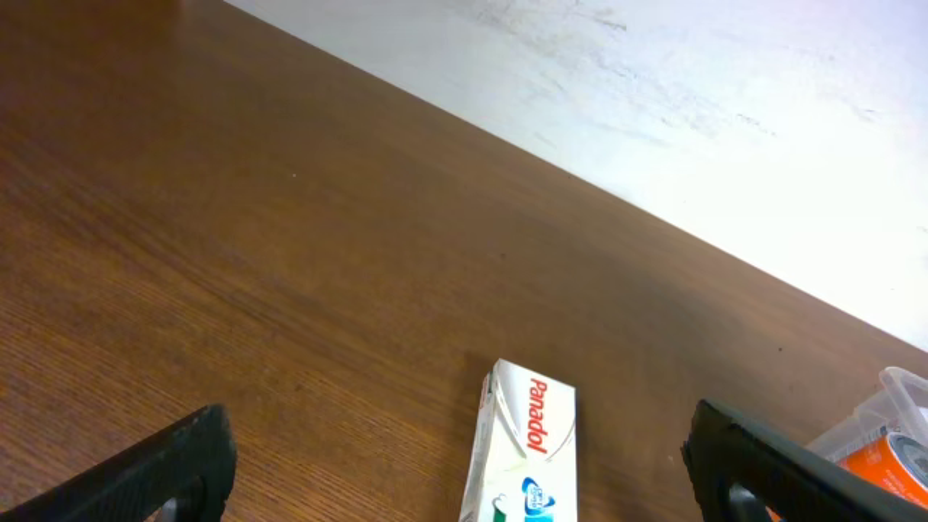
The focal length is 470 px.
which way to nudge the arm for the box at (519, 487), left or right right
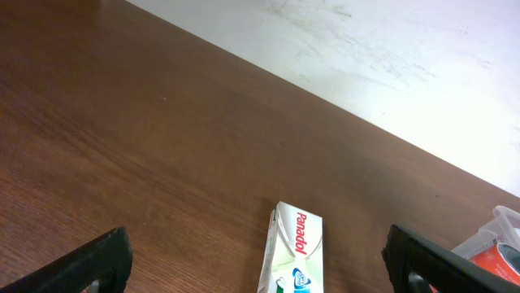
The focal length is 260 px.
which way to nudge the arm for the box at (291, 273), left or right right
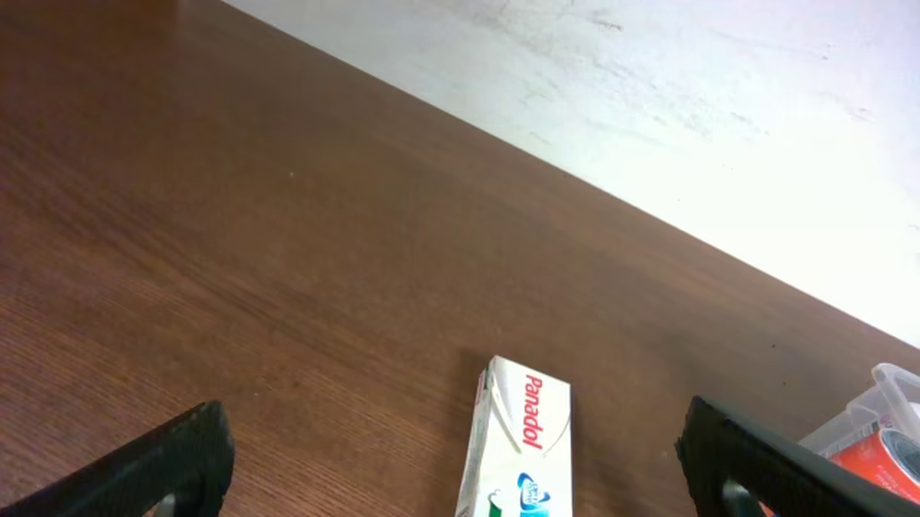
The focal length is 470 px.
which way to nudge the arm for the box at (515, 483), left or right right
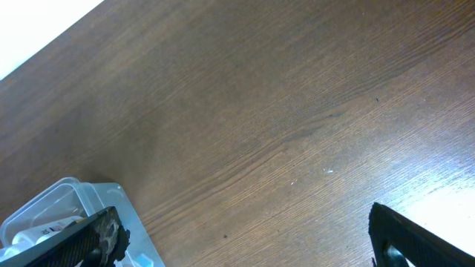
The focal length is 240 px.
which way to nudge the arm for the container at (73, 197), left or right left
